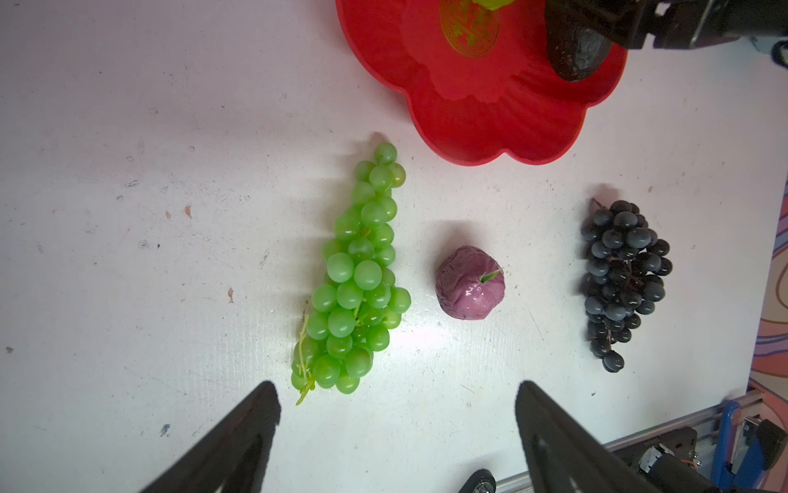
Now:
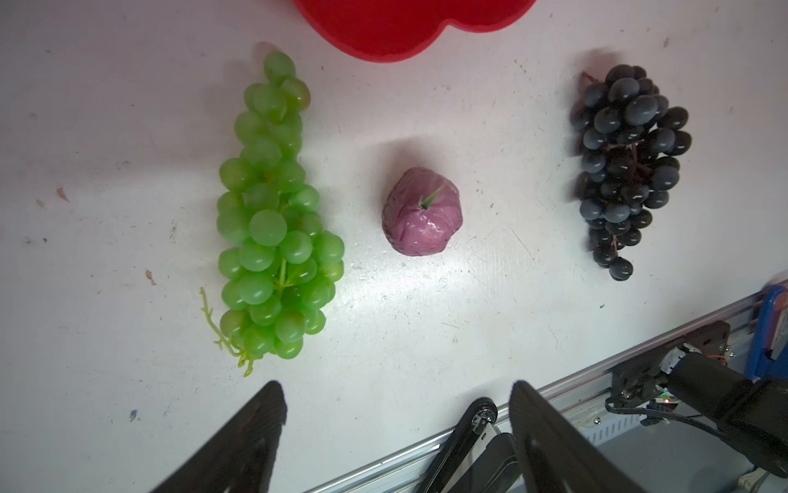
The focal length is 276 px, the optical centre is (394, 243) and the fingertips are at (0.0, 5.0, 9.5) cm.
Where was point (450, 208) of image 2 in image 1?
[499, 284]
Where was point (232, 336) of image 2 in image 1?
[305, 362]
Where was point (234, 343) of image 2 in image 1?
[307, 369]
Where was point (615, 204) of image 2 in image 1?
[614, 305]
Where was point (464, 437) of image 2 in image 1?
out of view
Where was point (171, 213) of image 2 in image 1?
[267, 243]
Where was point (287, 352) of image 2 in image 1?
[346, 387]
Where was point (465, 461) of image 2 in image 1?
out of view
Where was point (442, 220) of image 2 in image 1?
[492, 293]
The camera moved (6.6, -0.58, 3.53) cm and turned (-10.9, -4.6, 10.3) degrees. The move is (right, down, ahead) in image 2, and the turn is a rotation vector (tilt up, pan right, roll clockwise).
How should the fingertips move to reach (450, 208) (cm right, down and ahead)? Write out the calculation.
Same point in image 1: (499, 284)
Lens distortion: small
Corrected for the turn = (499, 284) rotated by (10.9, 4.6, -10.3) degrees = (526, 210)
Parallax in x = 526 - 450 = 76 px
Pixels from centre = 526 - 394 = 132 px
Depth = (focal length * move right - pixels from centre * move ahead) / parallax = (276 * 6.6 - 132 * 3.53) / 76 = (1821.6 - 465.96) / 76 = 1355.64 / 76 = 17.8 cm
Right of the camera ~ 3.7 cm
Down from the camera ~ -2.1 cm
Offset = (right, down, depth) - fingertips = (3.7, -2.1, 17.8) - (0.0, 5.0, 9.5) = (3.7, -7.1, 8.3) cm
Between the fingers? no
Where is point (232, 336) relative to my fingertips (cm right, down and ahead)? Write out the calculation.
Same point in image 1: (305, 362)
Lens distortion: small
Corrected for the turn = (305, 362) rotated by (10.9, 4.6, -10.3) degrees = (350, 313)
Parallax in x = 350 - 232 = 118 px
Pixels from centre = 350 - 394 = -44 px
Depth = (focal length * move right - pixels from centre * move ahead) / parallax = (276 * 6.6 - (-44) * 3.53) / 118 = (1821.6 - (-155.32)) / 118 = 1976.92 / 118 = 16.8 cm
Right of the camera ~ -9.9 cm
Down from the camera ~ 5.3 cm
Offset = (right, down, depth) - fingertips = (-9.9, 5.3, 16.8) - (0.0, 5.0, 9.5) = (-9.9, 0.3, 7.3) cm
Between the fingers? no
